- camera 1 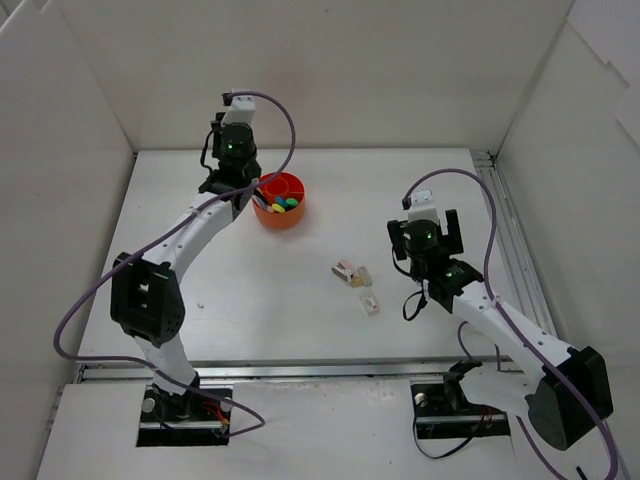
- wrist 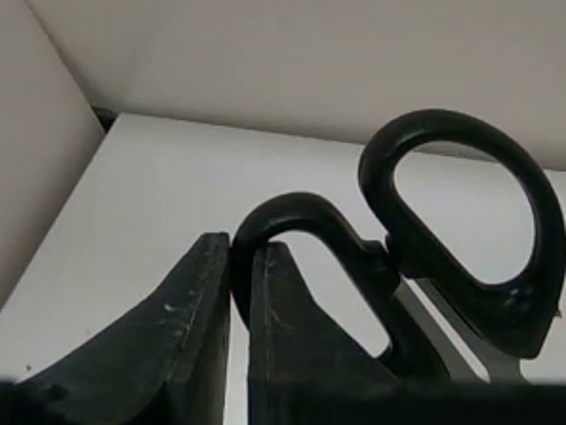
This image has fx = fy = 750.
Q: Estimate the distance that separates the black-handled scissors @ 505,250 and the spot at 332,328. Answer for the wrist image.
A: 16.3 inches
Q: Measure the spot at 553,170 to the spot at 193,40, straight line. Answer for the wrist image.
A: 10.7 inches
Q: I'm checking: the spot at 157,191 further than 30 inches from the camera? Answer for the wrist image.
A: nope
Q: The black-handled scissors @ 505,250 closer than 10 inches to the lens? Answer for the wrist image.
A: nope
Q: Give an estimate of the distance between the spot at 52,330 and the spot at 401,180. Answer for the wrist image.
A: 11.1 inches
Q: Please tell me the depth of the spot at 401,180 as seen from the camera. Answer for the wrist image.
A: 21.4 inches
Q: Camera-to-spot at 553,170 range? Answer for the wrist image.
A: 20.2 inches
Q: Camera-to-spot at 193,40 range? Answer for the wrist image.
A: 21.5 inches
